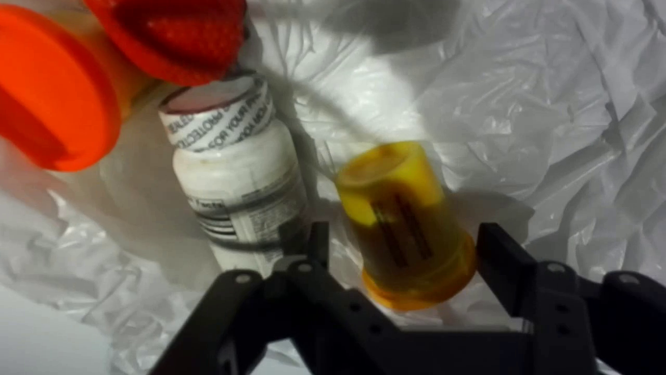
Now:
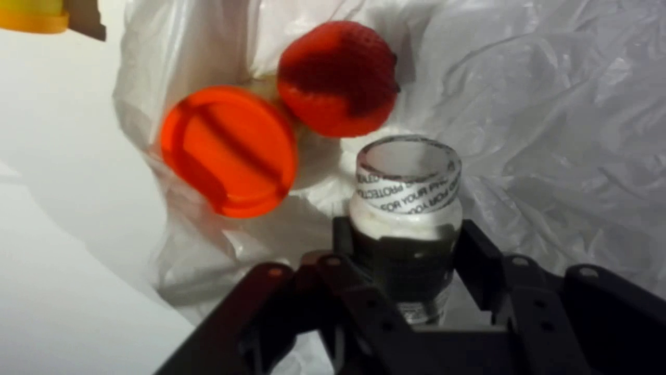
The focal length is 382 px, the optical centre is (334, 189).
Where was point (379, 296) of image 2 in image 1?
on the gripper
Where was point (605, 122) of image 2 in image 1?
[459, 70]
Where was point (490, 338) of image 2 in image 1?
on the gripper
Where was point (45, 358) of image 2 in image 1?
out of view
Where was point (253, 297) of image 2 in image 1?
on the gripper
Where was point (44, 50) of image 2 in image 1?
out of view
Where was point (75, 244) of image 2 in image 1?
out of view
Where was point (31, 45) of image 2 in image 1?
out of view
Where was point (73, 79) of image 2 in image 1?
out of view
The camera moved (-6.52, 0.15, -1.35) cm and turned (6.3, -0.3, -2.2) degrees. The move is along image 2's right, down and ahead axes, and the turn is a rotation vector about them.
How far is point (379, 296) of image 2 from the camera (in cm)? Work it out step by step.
In image 1: it moves with the camera, so can't triangulate
Estimated depth ≈ 9.9 cm
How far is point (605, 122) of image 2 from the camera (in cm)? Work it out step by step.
In image 1: (459, 70)
Lens distortion: small
Corrected for the turn = (459, 70) rotated by (-6.3, 0.3, 2.2) degrees = (461, 119)
Parallax in x = 461 - 605 = -144 px
Pixels from centre = 461 - 334 = 127 px
Depth = (focal length · move right - pixels from centre · move ahead) / parallax = (382 · (-6.52) - 127 · (-1.35)) / (-144) = (-2490.64 - (-171.45)) / (-144) = -2319.19 / (-144) = 16.1 cm
